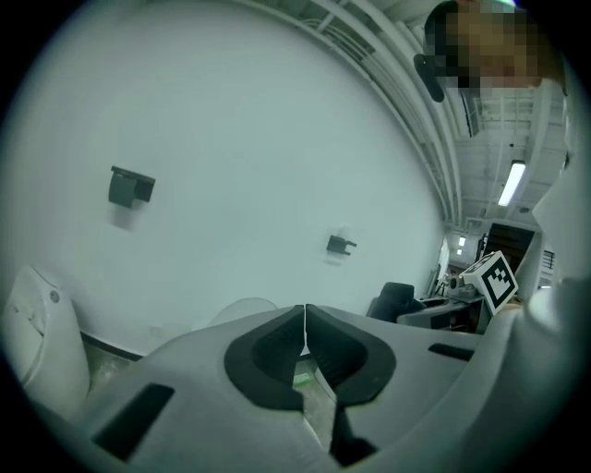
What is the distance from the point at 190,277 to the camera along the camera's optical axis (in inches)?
21.19

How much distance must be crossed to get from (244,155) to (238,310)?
638mm

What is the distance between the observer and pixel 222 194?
22.06 inches

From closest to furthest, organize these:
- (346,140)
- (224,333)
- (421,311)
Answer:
(224,333)
(421,311)
(346,140)

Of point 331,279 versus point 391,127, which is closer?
point 331,279

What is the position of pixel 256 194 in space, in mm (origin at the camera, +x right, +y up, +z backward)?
(-212, 202, -634)

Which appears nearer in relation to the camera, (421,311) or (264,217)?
(421,311)

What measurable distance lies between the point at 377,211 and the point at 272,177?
91.2cm

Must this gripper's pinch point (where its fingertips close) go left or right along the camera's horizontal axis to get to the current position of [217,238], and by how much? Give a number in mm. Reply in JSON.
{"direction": "left", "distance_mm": 387}

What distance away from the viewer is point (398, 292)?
0.564 ft

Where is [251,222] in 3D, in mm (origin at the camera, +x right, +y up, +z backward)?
(-236, 70, -646)

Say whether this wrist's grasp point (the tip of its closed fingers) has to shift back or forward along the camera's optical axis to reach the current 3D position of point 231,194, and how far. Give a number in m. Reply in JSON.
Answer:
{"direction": "forward", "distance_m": 0.469}

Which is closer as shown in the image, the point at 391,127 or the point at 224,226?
the point at 224,226

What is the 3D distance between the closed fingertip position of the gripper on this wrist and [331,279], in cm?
91.8

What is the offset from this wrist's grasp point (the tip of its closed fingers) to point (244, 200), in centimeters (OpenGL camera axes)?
(-27.1, 22.0, -50.3)

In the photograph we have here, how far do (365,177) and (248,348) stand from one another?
1.169 meters

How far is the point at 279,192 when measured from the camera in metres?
0.687

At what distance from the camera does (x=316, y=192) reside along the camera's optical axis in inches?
31.09

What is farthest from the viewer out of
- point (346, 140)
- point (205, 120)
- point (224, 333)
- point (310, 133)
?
point (346, 140)

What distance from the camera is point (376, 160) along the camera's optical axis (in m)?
1.006

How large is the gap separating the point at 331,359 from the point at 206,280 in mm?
700

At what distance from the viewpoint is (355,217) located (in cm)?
98.3

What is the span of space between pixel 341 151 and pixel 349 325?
1.003 meters

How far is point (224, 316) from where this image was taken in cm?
35.6

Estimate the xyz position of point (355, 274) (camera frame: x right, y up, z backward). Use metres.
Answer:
(0.461, -0.320, -1.104)

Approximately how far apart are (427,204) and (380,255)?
153.6 centimetres

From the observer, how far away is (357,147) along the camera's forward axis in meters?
0.890
